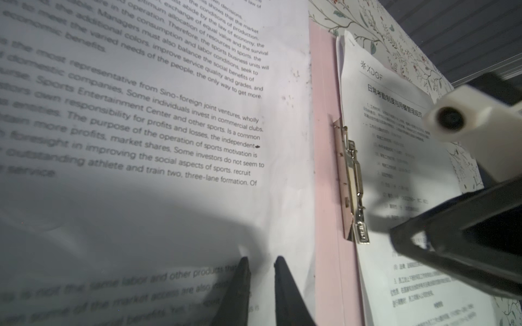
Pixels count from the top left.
How far is the logo header at (372,71) from where the fingertips are (inches)? Reply in plain English.
=> It measures 10.0 in.
left or right of the gripper, the metal clip at (351,184)? Reply in plain English.
=> Right, judging by the image.
What's the along-axis gap between the gripper tips and the metal clip at (351,184) (inches)? Reply in plain English.
=> 2.5 in from the fingertips.
